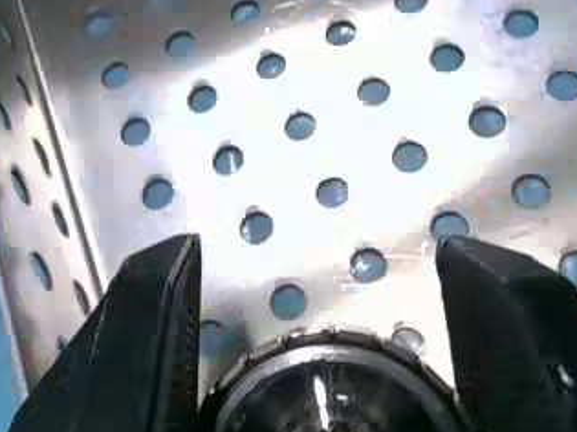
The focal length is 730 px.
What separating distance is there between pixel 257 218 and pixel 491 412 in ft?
0.240

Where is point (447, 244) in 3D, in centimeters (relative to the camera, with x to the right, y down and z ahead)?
(2.1, 0.4, 9.9)

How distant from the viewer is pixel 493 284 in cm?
8.1

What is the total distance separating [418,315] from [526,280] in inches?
2.26

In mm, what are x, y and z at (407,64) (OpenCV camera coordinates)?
(25, -32, 154)

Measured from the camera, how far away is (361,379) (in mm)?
83

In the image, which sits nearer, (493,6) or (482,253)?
(482,253)

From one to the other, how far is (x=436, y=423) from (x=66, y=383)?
1.57 inches

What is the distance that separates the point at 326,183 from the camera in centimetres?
14.7

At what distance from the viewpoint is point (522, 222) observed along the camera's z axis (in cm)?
13.8

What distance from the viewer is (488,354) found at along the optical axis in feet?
0.272

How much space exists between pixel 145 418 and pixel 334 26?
0.116 m

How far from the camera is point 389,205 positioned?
0.469ft

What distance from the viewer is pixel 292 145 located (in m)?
0.151

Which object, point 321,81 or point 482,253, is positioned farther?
point 321,81

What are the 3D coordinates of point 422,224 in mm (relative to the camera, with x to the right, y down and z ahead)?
(25, 2, 141)

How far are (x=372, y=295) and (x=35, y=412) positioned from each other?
3.26 inches

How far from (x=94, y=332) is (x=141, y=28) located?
0.111 meters

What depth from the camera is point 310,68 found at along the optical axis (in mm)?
157

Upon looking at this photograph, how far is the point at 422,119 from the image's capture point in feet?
0.487

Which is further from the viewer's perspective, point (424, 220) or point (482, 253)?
point (424, 220)
